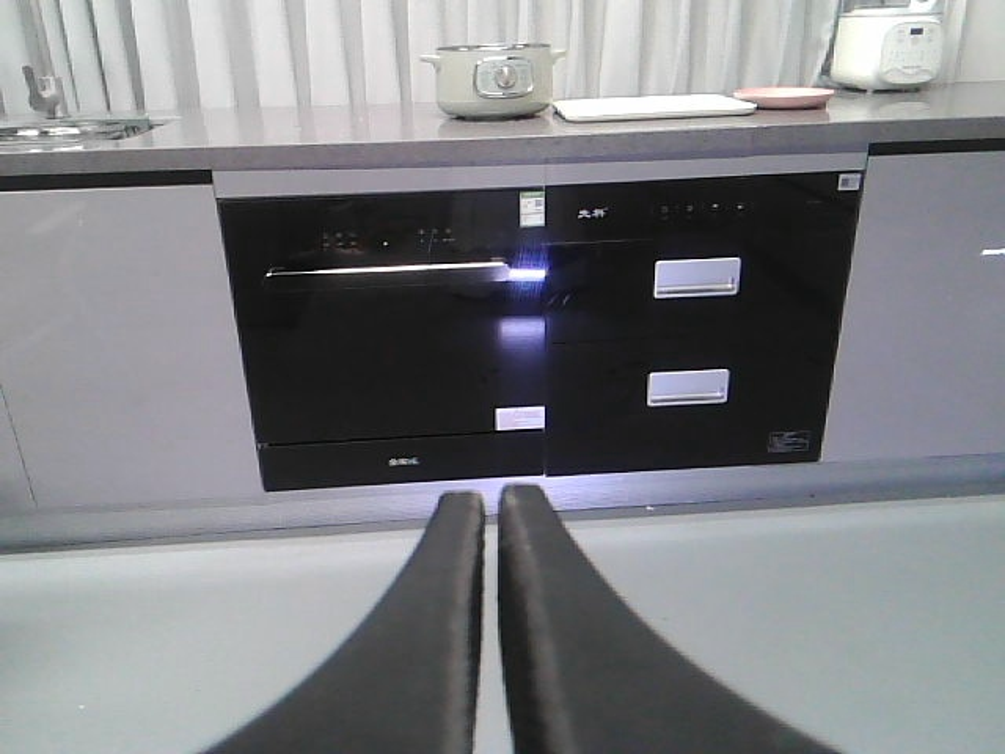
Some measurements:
<question>Give me the range from the camera to the tray at [655, 107].</question>
<answer>1.57 meters.</answer>
<question>Looking at this picture, how long is the black oven fronts at [377, 362]?</question>
<answer>1.16 meters.</answer>
<question>Need depth of the black oven fronts at [377, 362] from the camera.</question>
<answer>1.50 meters.</answer>
<question>Estimate how far from the lens the cream pot at [492, 79] is.</question>
<answer>1.49 meters.</answer>
